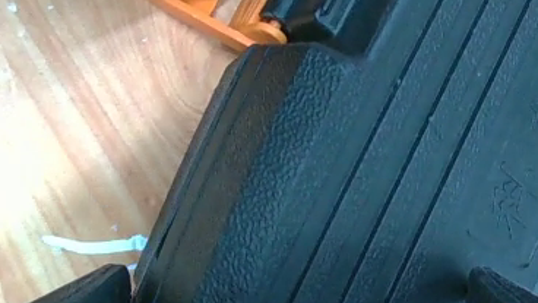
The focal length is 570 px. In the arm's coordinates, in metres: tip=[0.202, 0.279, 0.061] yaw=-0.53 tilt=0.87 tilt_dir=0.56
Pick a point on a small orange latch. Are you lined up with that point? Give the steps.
Small orange latch: at (189, 2)
Where the gripper would land if it went straight down: (295, 281)
Error right in the image ≈ -0.016 m
Error up in the image ≈ 0.076 m
Image right, in the arm's axes = (cos(yaw), sin(yaw)) = (cos(-0.53), sin(-0.53)) = (0.863, -0.506)
Image up, in the arm's axes = (-sin(yaw), cos(yaw)) = (0.506, 0.863)
Move = error right · image right + error up · image up = -0.016 · (0.863, -0.506) + 0.076 · (0.506, 0.863) = (0.025, 0.074) m
Target = tip + move = (0.202, 0.279) + (0.025, 0.074) = (0.227, 0.353) m
Distance to move = √(0.025² + 0.074²) = 0.078 m
Lined up (within 0.02 m)? 0.078 ≥ 0.02, so no
